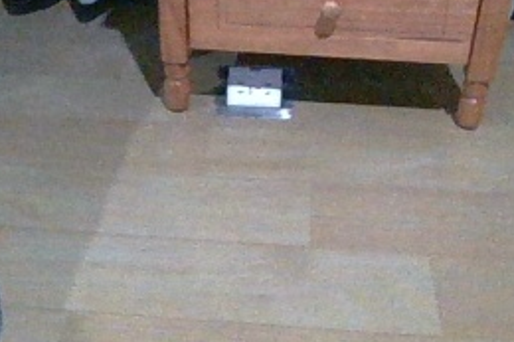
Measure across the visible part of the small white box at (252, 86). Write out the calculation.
Physical span ≈ 7.6 cm
Opposite edges: (228, 86), (281, 86)
Span in the image = 281 - 228 = 53 px
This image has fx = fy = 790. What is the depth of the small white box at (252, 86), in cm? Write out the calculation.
Depth = focal length × physical span / span in the image = 790 × 7.6 / 53 = 113.3 cm
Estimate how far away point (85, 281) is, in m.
0.84
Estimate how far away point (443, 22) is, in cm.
99.1
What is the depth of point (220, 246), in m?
0.90
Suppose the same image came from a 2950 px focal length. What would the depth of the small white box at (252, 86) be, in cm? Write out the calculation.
Depth = focal length × physical span / span in the image = 2950 × 7.6 / 53 = 423.0 cm
